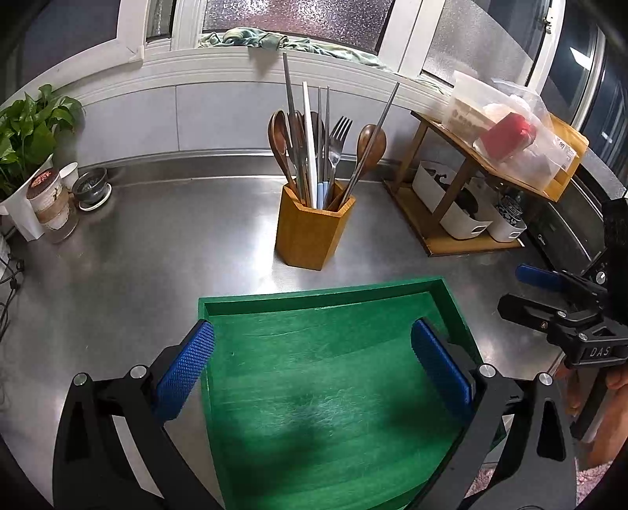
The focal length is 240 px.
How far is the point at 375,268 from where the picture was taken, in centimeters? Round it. Approximately 36 centimeters.
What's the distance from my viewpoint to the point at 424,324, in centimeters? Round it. Estimated at 10 centimeters.
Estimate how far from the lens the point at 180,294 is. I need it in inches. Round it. Looks like 10 inches.
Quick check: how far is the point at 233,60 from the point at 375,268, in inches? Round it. Straight line: 16 inches.
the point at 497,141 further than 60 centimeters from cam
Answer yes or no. no
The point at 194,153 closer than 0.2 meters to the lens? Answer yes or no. no
